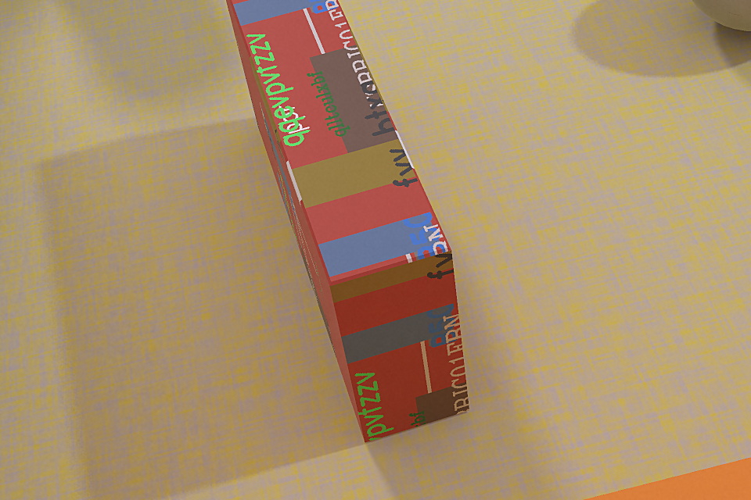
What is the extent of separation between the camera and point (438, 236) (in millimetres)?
375

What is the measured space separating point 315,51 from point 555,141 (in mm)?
124

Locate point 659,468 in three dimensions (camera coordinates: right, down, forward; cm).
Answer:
(9.2, 7.1, 41.0)

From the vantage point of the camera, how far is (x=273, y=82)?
43.2 cm

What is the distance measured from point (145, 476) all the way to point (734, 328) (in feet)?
0.69

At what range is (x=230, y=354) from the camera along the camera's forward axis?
18.21 inches

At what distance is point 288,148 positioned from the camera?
409 mm

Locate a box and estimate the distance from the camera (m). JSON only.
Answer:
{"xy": [355, 214], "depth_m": 0.386}

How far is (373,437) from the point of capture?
0.43 m

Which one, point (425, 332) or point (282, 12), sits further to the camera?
point (282, 12)

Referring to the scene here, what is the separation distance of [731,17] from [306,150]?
0.704 feet

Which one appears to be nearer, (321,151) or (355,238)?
(355,238)

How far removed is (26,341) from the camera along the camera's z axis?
0.48m

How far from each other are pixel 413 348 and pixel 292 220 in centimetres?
9.8

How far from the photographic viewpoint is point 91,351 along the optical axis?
471 millimetres

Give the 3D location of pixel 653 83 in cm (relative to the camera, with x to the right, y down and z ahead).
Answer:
(11.7, -7.0, 53.3)

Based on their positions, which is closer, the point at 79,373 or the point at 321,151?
the point at 321,151

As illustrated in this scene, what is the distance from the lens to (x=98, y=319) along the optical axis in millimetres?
481
